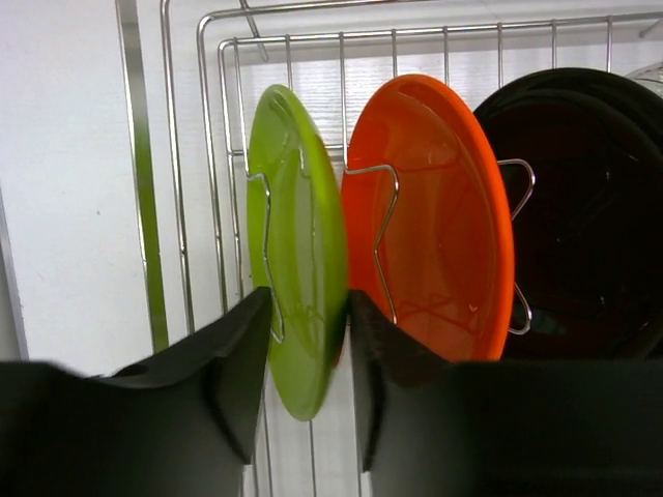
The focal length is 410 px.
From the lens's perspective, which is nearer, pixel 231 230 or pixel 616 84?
pixel 616 84

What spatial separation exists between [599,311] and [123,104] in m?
0.286

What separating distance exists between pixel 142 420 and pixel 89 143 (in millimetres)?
269

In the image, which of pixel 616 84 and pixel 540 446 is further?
pixel 616 84

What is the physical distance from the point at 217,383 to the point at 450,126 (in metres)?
0.114

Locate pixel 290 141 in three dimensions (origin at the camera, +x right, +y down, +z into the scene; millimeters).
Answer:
(-13, -43, 159)

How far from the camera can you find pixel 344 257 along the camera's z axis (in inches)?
5.32

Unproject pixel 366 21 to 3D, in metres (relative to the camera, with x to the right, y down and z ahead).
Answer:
(0.026, -0.141, 0.246)

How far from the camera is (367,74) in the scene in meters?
0.251

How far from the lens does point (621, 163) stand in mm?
148

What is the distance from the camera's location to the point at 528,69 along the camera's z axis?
0.247 meters

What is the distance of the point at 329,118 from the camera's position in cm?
25.7

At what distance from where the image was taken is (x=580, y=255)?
16.8 centimetres

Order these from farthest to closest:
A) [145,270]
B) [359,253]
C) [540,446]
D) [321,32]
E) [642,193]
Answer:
[145,270] > [321,32] > [359,253] > [642,193] > [540,446]

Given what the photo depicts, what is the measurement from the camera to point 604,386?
0.032 metres

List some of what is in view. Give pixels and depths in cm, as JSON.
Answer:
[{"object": "orange plate", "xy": [445, 238], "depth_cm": 15.5}, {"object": "glossy black plate", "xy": [591, 207], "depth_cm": 16.1}, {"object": "lime green plate", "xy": [295, 238], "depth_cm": 16.0}]

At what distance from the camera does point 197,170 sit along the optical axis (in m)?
0.265

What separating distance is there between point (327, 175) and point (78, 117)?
216mm
